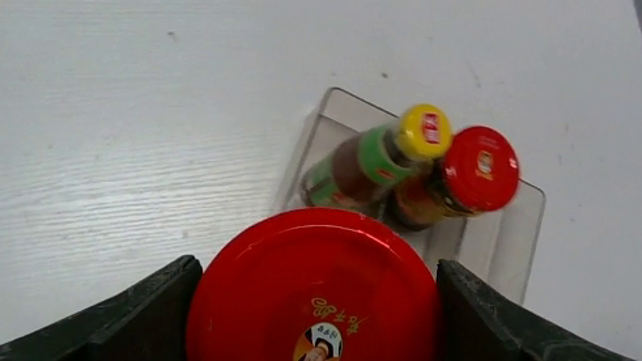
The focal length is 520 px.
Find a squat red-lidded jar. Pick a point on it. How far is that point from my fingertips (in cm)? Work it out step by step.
Where the fingertips would meet: pixel (319, 269), depth ≈ 14.9 cm
Squat red-lidded jar: pixel (314, 338), depth ≈ 12.5 cm
Forward = object depth − fingertip depth = 12.5 − 14.9 = -2.4 cm
Right of the fingertips ≈ 0.0 cm
Down from the fingertips ≈ 1.4 cm
Straight-line distance = √(forward² + right² + down²) = √((-2.4)² + 0.0² + 1.4²) = 2.8 cm
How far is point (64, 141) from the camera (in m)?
0.409
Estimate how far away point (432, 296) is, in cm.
12.8
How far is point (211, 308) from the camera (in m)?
0.122
